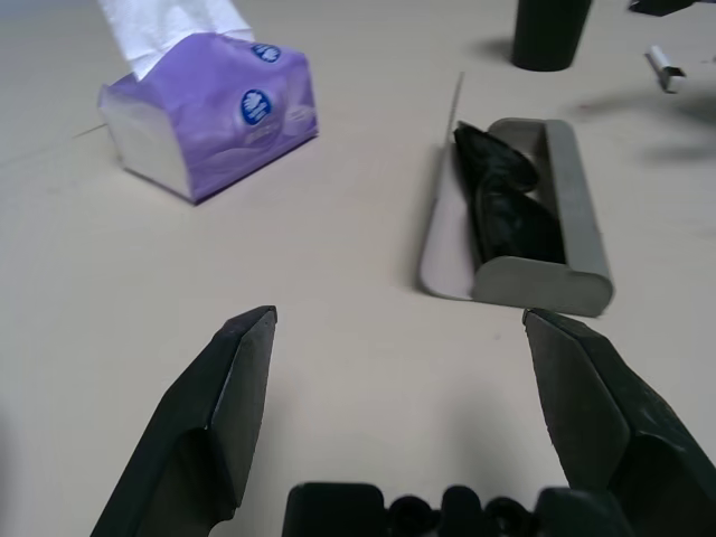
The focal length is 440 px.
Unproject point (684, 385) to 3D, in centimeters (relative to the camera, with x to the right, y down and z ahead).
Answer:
(12.4, 4.3, 16.6)

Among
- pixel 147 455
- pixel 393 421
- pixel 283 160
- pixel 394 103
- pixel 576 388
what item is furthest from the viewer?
pixel 394 103

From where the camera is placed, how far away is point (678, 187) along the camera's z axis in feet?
0.865

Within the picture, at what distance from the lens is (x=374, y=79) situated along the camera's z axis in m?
0.429

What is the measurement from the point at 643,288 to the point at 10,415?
0.921ft

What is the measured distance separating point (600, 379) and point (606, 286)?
0.384 feet

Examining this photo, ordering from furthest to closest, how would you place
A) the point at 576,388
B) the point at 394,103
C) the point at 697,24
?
1. the point at 697,24
2. the point at 394,103
3. the point at 576,388

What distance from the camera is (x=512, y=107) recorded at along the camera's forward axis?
0.364m

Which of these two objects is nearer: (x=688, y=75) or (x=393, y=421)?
(x=393, y=421)

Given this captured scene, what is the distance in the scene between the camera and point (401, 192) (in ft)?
0.912

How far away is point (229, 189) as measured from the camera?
0.963 ft

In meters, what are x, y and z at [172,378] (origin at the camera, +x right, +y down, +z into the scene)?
(-0.079, 0.044, 0.183)

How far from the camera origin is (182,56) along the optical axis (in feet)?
0.879

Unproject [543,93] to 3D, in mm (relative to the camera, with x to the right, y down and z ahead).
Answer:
(161, -159, 381)

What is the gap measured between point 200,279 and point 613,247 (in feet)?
0.709

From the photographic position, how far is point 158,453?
6.9 cm

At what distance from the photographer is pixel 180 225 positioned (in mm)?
266

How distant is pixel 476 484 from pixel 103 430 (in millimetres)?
140

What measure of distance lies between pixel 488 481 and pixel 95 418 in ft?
0.491

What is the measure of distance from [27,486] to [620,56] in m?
0.561

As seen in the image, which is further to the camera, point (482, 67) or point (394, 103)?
point (482, 67)

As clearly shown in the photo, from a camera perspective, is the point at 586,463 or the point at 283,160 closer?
the point at 586,463

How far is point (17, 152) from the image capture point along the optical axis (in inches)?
14.03
